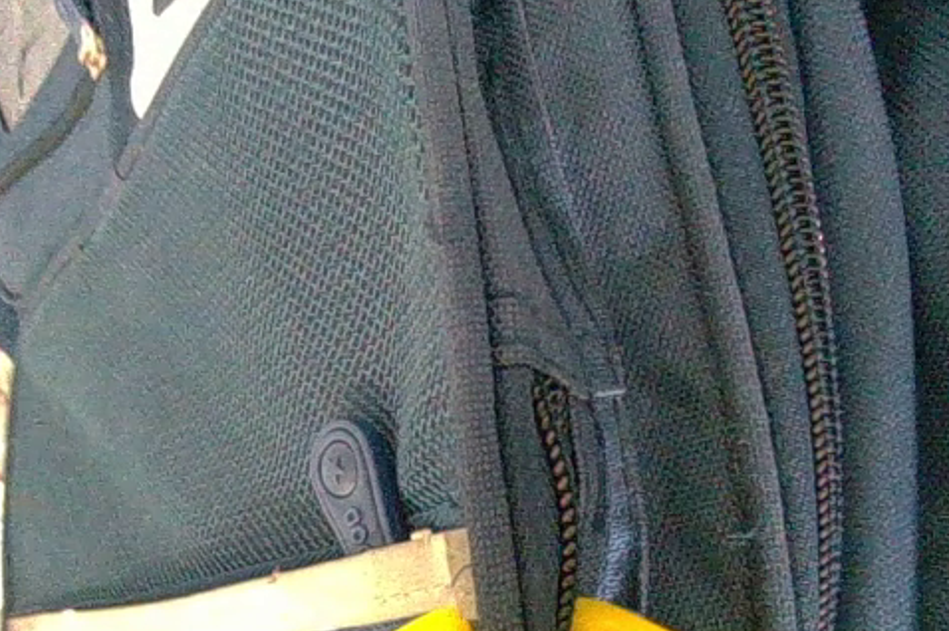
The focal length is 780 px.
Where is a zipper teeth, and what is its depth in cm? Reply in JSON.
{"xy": [546, 393], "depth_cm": 9.1}
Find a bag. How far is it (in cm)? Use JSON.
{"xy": [683, 221], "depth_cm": 10.3}
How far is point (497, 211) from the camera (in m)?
0.09
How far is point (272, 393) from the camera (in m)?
0.14
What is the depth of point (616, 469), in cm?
10.2
